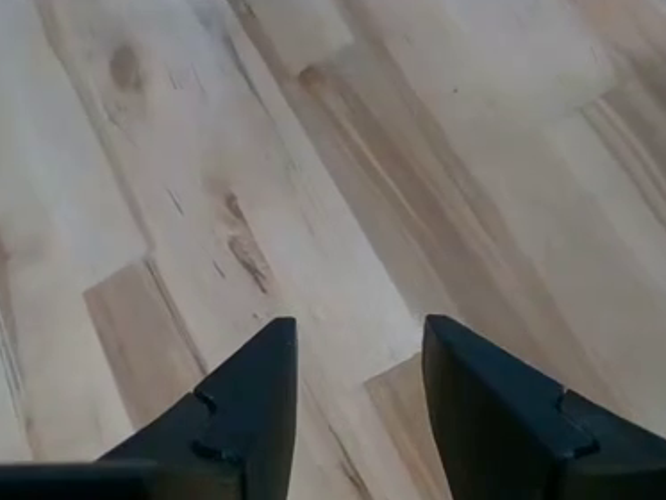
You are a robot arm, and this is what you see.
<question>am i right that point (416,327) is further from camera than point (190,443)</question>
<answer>Yep.</answer>
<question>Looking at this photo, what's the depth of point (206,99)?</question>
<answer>28.8 centimeters.</answer>
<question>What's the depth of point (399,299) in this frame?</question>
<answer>24.6 centimeters.</answer>
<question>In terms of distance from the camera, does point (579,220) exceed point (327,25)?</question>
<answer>Nope.</answer>
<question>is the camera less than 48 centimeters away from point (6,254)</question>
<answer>Yep.</answer>
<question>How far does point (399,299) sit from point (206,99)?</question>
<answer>14.0 centimeters.</answer>
